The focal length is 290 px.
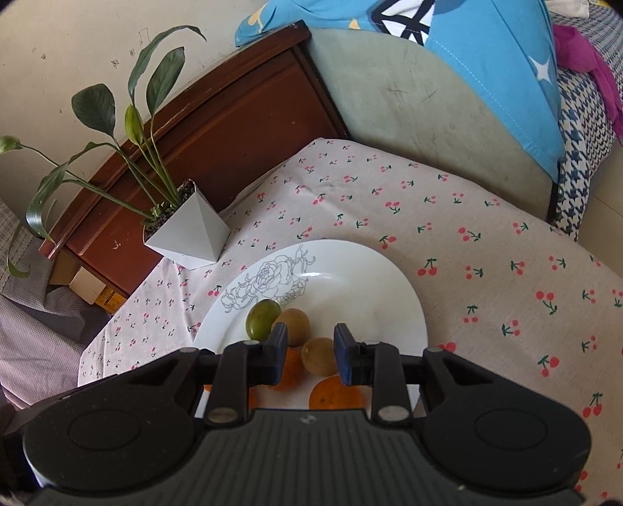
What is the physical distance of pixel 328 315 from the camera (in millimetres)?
215

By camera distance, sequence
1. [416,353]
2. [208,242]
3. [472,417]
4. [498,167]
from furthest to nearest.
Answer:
[208,242], [498,167], [416,353], [472,417]

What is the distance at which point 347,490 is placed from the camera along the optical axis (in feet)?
0.120

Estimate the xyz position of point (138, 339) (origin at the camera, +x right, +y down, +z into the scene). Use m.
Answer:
(-0.225, 0.104, 0.332)

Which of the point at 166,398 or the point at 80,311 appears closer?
the point at 166,398

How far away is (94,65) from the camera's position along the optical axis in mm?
443

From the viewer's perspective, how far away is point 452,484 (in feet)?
0.112

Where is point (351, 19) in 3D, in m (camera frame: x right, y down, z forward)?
(0.045, -0.250, 0.218)

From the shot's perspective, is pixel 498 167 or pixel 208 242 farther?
pixel 208 242

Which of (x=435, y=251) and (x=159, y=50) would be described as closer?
(x=435, y=251)

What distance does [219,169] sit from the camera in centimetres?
38.0

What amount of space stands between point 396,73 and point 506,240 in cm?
19.9

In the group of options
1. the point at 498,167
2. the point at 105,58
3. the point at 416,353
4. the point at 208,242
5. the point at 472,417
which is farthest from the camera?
the point at 105,58

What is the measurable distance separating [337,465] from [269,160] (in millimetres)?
413

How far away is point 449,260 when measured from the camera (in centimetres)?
19.2

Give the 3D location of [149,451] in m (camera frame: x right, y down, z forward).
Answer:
(-0.030, 0.036, 0.040)

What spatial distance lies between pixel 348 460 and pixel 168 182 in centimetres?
32.8

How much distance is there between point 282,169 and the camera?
1.312 feet

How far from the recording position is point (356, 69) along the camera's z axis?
293mm

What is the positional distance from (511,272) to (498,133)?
121 mm

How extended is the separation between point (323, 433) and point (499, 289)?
0.540 feet

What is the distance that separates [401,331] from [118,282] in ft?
1.381

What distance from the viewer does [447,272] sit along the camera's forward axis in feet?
0.614
